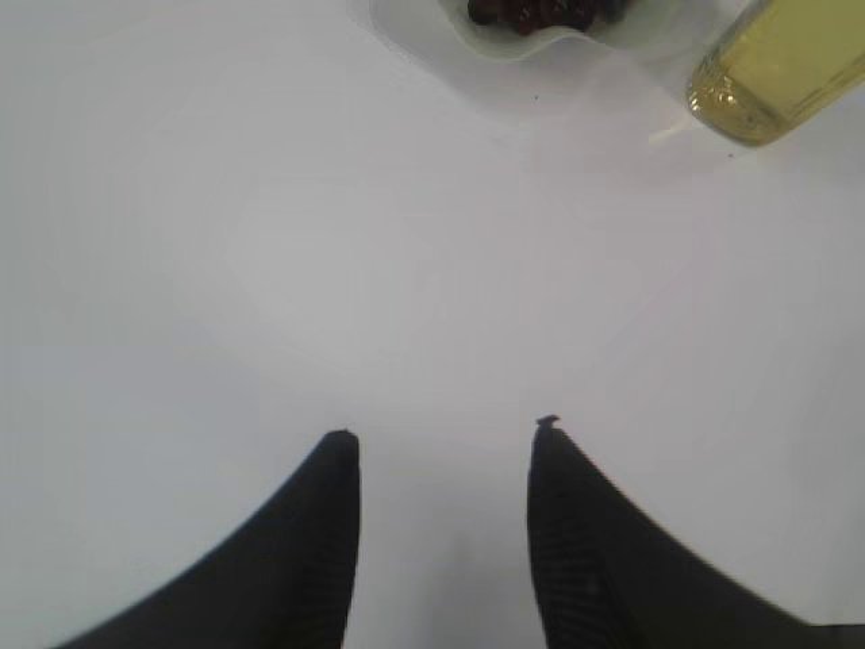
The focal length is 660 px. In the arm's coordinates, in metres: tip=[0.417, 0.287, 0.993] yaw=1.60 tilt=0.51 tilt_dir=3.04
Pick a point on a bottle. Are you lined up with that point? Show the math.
Bottle: pixel (791, 54)
Spot straight below the gripper: (408, 423)
Gap right in the image ≈ 0.174 m
Gap up in the image ≈ 0.174 m
Image right, in the arm's axes = (cos(yaw), sin(yaw)) = (cos(1.60), sin(1.60)) = (-0.029, 1.000)
Image up, in the arm's axes = (-sin(yaw), cos(yaw)) = (-1.000, -0.029)
Move = gap right × image right + gap up × image up = 0.174 × (-0.029, 1.000) + 0.174 × (-1.000, -0.029) = (-0.179, 0.169) m
Goal = tip + move = (0.417, 0.287) + (-0.179, 0.169) = (0.238, 0.456) m
Length of the move = √((-0.179)² + 0.169²) = 0.246 m
Lined up (within 0.02 m)? 0.246 ≥ 0.02, so no
